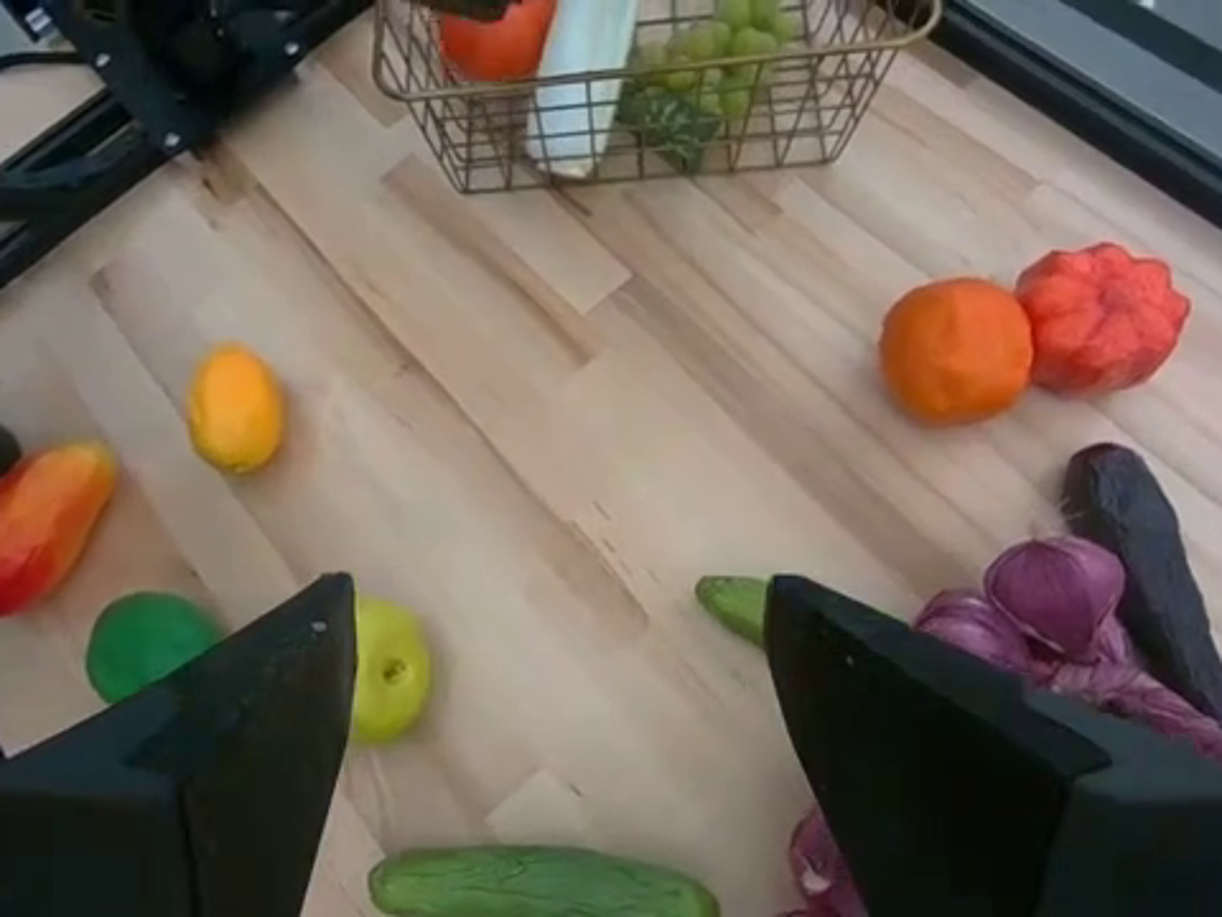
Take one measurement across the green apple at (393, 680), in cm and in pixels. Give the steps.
True size ≈ 6.6 cm
Edge pixels: (392, 740), (395, 605)
Size in the image = √((395 − 392)² + (740 − 605)²) = 135 px
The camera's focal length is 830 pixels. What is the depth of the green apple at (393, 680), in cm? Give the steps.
Distance = focal length × true size ÷ size in the image = 830 × 6.6 ÷ 135 = 40.6 cm
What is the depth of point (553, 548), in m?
0.463
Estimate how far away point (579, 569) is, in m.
0.457
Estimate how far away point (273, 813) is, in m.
0.075
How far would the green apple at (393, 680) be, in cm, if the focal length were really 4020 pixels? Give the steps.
Distance = focal length × true size ÷ size in the image = 4020 × 6.6 ÷ 135 = 196.5 cm
